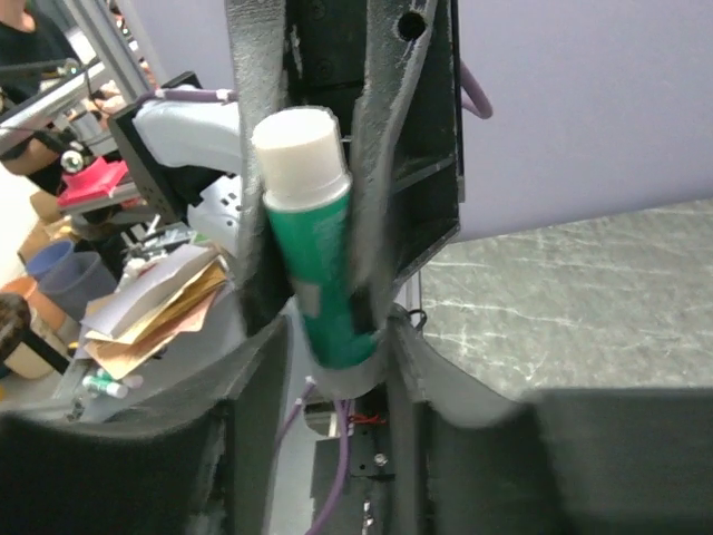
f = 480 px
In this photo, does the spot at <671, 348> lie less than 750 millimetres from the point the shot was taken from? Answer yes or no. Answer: yes
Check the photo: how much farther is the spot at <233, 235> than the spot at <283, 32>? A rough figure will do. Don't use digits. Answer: three hundred forty-four millimetres
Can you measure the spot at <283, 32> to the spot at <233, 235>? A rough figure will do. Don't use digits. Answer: three hundred sixty millimetres
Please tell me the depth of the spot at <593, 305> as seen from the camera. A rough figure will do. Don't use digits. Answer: five hundred ninety-four millimetres
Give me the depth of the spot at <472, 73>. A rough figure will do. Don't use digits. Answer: six hundred one millimetres
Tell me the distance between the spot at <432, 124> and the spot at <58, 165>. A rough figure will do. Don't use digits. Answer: one thousand four hundred thirty-five millimetres
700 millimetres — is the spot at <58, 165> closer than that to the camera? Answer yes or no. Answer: no
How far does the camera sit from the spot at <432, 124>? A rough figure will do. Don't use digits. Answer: one hundred fifty-four millimetres
